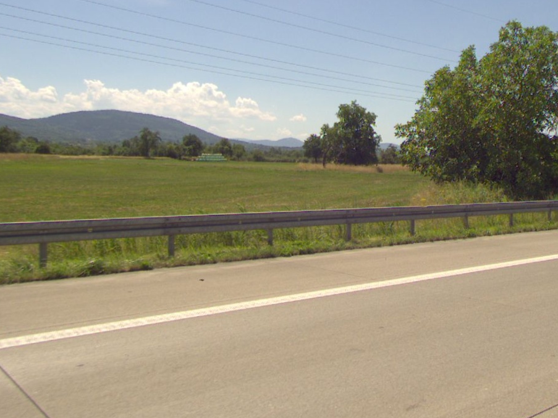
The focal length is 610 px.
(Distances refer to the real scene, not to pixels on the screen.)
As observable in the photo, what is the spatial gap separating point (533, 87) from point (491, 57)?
2988 millimetres

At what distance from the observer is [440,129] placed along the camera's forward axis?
35.1 m

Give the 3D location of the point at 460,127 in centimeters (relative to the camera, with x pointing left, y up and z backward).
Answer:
(-1031, 443, -3377)

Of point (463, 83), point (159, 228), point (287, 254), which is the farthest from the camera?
point (463, 83)

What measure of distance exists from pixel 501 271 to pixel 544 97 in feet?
95.5

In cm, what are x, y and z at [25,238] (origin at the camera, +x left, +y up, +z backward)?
(356, -39, -922)

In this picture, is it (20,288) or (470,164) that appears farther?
(470,164)

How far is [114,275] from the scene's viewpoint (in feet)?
29.7

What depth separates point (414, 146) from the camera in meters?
35.3

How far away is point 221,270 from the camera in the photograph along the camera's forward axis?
9.35 metres

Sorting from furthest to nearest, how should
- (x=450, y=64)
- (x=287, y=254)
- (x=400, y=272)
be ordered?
(x=450, y=64) → (x=287, y=254) → (x=400, y=272)

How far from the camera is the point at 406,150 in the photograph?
122ft

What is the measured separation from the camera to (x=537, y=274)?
868 centimetres

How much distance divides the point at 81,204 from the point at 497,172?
22.9 metres

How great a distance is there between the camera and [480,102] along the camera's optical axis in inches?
1511

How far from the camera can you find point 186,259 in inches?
400

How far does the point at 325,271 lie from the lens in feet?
30.2

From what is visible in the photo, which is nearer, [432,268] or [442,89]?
[432,268]

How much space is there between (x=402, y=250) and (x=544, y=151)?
26.7m

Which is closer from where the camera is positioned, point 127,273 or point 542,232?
point 127,273

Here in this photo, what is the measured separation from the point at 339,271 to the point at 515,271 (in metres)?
2.65

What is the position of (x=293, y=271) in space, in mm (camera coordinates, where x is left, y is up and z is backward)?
(-237, -892, -9188)

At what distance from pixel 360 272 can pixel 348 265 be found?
2.20ft
